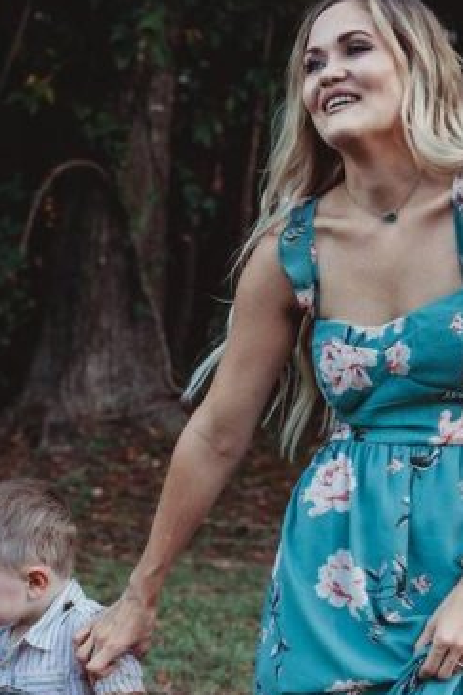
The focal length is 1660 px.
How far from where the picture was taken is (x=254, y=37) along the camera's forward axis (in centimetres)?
999

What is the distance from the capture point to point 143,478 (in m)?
9.09

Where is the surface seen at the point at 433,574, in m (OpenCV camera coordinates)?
(0.32, 0.35, 2.58)

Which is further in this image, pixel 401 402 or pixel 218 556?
pixel 218 556

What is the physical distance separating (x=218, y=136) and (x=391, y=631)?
8050 millimetres

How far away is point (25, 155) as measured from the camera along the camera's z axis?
10445 mm

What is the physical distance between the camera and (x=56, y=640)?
9.39 ft

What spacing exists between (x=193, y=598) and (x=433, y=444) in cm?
463

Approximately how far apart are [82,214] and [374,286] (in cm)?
740

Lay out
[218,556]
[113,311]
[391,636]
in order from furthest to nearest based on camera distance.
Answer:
[113,311] → [218,556] → [391,636]

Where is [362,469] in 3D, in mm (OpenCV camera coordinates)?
(211, 196, 2666)

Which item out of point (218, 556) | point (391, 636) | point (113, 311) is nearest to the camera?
point (391, 636)

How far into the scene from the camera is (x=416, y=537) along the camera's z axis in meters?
2.60

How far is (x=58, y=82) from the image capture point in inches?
395

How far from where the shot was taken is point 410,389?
2641mm

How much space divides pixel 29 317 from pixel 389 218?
7966mm

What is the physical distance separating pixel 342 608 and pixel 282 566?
0.15 m

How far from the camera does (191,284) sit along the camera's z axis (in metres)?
11.0

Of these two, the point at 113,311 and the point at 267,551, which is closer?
the point at 267,551

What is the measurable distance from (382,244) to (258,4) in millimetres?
7453

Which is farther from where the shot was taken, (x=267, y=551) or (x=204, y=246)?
(x=204, y=246)

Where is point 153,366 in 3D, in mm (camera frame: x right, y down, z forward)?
(-468, 115, 9950)

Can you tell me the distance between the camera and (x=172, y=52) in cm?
979
